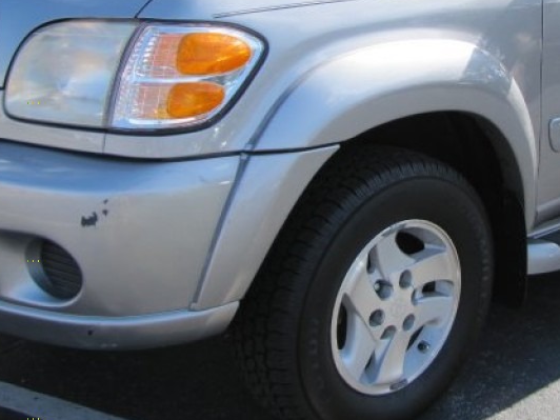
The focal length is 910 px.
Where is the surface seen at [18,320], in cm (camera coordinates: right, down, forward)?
(-62, 26, 226)

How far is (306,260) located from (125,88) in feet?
1.98

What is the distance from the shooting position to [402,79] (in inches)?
91.3

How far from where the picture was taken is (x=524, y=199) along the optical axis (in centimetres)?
282

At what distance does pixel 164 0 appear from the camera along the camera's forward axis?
212 centimetres

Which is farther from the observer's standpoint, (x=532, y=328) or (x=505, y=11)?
(x=532, y=328)

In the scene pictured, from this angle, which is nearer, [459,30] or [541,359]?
[459,30]

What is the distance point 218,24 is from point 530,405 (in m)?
1.63

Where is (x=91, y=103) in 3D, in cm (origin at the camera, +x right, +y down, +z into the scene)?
(-44, -25, 214)

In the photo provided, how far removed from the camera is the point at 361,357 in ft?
8.35

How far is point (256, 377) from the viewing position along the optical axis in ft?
7.85

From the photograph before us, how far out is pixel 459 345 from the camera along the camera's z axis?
278 centimetres

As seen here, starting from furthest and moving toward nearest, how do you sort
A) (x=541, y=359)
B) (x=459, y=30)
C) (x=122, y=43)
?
1. (x=541, y=359)
2. (x=459, y=30)
3. (x=122, y=43)

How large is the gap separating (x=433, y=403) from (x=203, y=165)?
118 cm

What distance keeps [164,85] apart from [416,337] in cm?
114

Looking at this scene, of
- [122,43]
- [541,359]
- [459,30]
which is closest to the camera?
[122,43]

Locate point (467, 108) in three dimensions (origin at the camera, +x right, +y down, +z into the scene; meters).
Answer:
(0.53, -0.28, 2.51)

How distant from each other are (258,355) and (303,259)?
282mm

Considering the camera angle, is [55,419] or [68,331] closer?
[68,331]

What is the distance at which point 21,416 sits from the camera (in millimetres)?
2863

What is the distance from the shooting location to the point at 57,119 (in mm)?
2174

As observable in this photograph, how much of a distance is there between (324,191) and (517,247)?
878 millimetres

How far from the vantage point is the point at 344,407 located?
2497mm
